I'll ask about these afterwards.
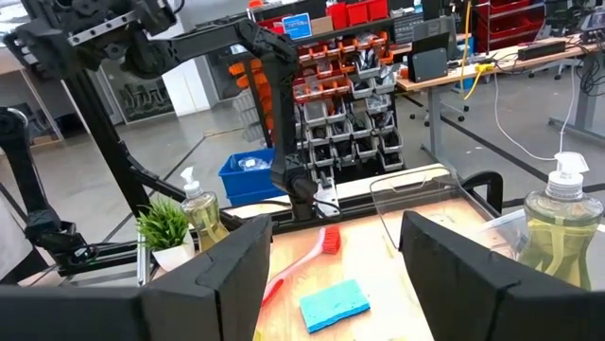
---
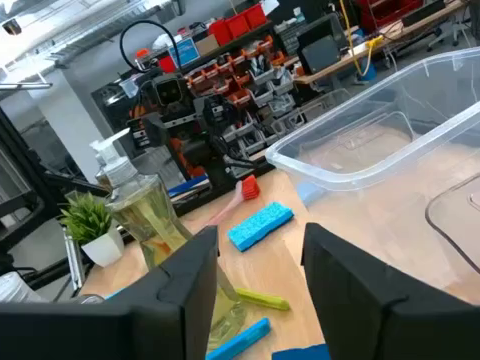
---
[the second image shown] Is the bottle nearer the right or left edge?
left
